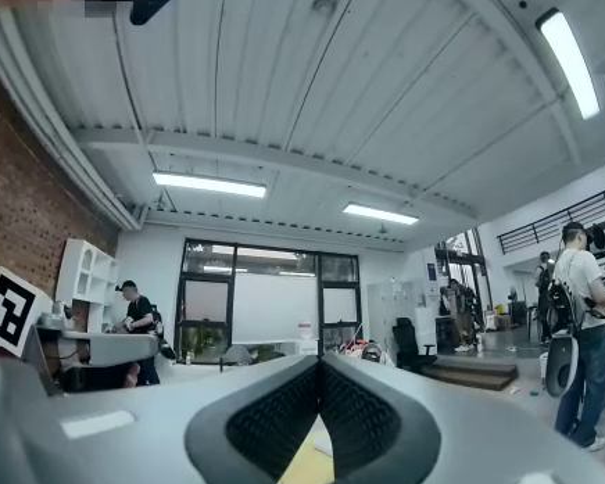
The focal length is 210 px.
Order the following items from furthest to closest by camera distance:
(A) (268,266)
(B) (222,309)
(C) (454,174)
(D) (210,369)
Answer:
(A) (268,266) > (B) (222,309) > (D) (210,369) > (C) (454,174)

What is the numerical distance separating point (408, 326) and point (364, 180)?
2682mm

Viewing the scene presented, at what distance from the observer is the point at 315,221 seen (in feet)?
12.150

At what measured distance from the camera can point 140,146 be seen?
164.9 centimetres

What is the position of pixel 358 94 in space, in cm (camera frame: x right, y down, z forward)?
(42.8, -117.7, 144.1)

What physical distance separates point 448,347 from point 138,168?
640.3cm

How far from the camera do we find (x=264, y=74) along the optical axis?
1313 mm

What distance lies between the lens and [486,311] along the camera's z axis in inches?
179.41

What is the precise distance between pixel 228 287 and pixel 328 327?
2032 millimetres

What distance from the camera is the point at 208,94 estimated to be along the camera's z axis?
4.755 feet

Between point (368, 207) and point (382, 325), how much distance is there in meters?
2.247

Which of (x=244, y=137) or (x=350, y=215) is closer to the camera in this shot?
(x=244, y=137)

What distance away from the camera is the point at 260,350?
11.167 feet

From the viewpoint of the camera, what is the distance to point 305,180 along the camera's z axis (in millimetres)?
2588

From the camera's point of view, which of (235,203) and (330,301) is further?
(330,301)

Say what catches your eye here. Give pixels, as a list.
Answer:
- yellow table (304, 481)

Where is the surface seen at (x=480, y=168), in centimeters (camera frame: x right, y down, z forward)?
(218.3, -94.4, 200.8)

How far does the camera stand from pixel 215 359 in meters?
3.166
